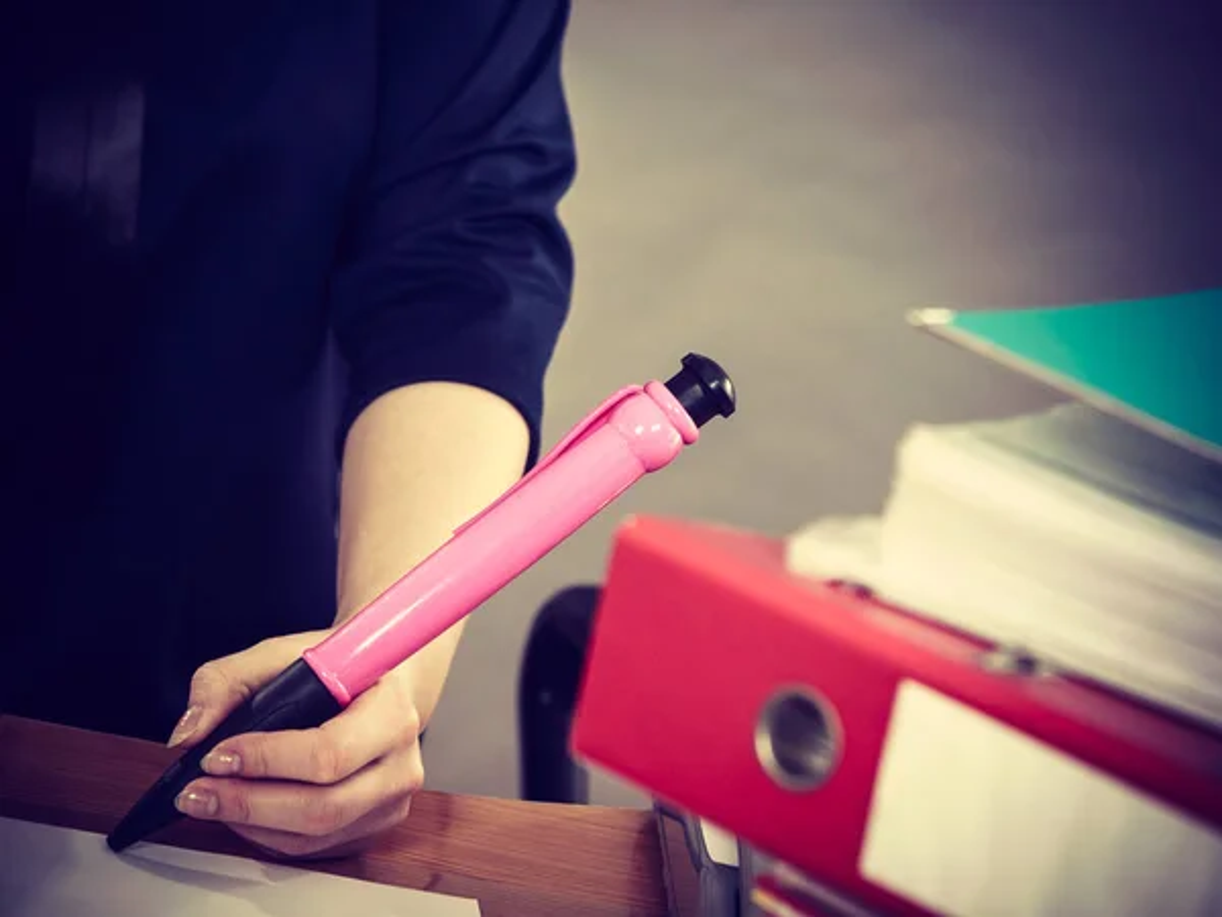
Q: What's farther from the viewpoint: the spot at (x=47, y=457) or the pink pen? Use a full sentence.
A: Of the pair the spot at (x=47, y=457) and the pink pen, the one farther out is the spot at (x=47, y=457).
Q: The spot at (x=251, y=202) is how far from the camera? No need to be exact. Use a full sentence.
A: Along the camera's viewing axis, the spot at (x=251, y=202) is 39 inches out.
Q: Depth estimate for the spot at (x=312, y=7), please. No need to be exact. Use a full sentence.
A: Measured from the camera, the spot at (x=312, y=7) is 39 inches away.
Q: camera to the spot at (x=127, y=3) distance pls
No need to be exact. Use a full sentence.
A: Looking through the camera, the spot at (x=127, y=3) is about 37 inches away.
Q: What is the true 3D distance from the spot at (x=251, y=202) to the pink pen at (x=467, y=569)? No need to be exact. Reply in plain English.
A: Straight-line distance, the spot at (x=251, y=202) to the pink pen at (x=467, y=569): 15 inches.
Q: what is distance between the spot at (x=312, y=7) and the spot at (x=127, y=3)
No need to be exact. Use a full sentence.
A: Going straight from the spot at (x=312, y=7) to the spot at (x=127, y=3) covers 4 inches.
